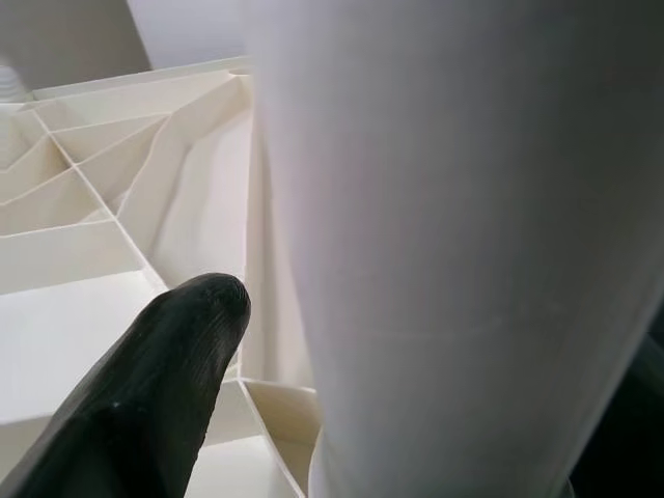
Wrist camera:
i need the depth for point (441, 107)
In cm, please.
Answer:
7cm
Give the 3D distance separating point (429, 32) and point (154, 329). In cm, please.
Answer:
7cm
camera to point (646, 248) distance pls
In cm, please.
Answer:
6cm
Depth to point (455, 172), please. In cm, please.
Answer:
7cm
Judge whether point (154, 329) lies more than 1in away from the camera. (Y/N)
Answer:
Y
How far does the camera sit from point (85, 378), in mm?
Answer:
65mm
